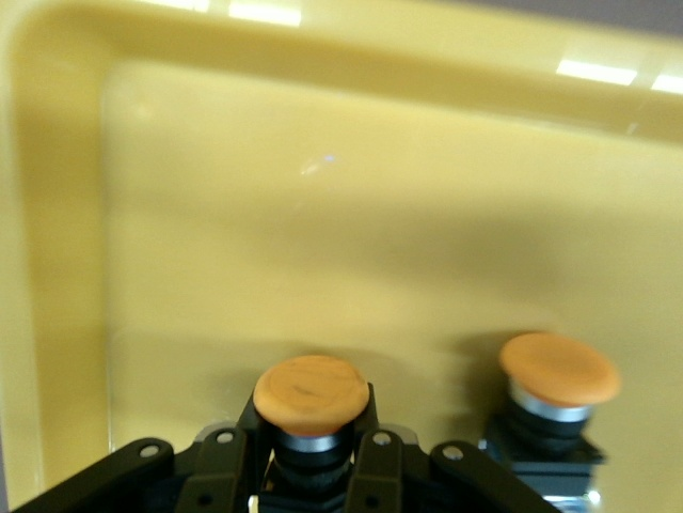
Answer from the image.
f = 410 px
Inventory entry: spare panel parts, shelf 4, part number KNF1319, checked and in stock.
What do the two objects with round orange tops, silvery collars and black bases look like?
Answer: They look like push buttons with mushroom-shaped caps.
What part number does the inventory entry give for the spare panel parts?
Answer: The part number is KNF1319.
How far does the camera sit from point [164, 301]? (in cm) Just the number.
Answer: 16.5
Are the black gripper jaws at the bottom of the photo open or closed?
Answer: The gripper is closed around one of the objects.
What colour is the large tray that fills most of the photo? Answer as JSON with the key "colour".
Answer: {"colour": "yellow"}
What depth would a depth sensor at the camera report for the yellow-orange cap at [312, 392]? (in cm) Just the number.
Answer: 13.7
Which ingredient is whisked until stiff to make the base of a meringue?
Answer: Egg whites
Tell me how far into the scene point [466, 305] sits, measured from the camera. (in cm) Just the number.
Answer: 16.5
